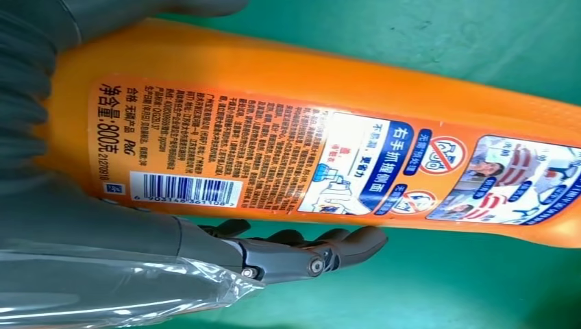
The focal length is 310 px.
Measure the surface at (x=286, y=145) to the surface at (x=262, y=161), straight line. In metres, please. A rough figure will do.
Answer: 0.01 meters
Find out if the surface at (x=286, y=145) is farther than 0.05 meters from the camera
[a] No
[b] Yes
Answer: b
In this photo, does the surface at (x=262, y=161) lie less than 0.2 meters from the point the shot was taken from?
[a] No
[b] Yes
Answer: b
